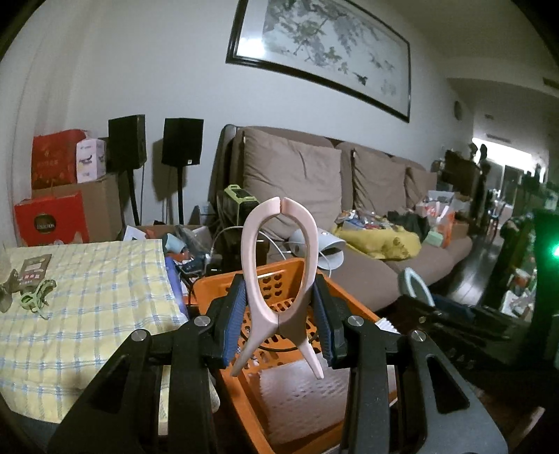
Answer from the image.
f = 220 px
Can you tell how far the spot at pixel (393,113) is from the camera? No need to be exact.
About 1.49 metres

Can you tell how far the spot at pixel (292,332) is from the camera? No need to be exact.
About 0.11 metres

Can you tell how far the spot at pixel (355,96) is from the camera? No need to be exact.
About 1.29 metres

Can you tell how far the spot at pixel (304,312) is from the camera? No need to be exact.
About 0.11 metres

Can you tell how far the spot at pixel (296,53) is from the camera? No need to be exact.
About 1.03 metres

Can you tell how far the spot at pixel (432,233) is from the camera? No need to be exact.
About 1.03 metres

